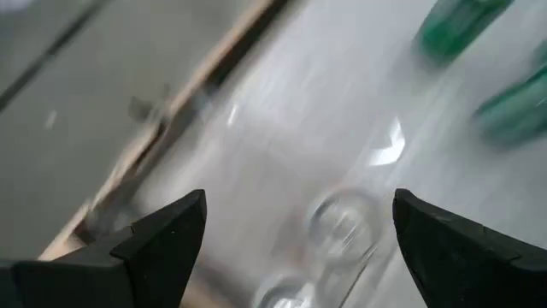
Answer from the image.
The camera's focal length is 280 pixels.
What depth does the camera see the surface at (311,227) at? Roughly is fine.
35 cm.
Estimate the distance between the camera and the surface at (528,47). Roughly is fine.
38 cm.
Is the surface at (406,109) less than 30 cm out from the lens?
No.
what is distance of the surface at (230,201) to the camera
Roughly is fine.
36 cm.
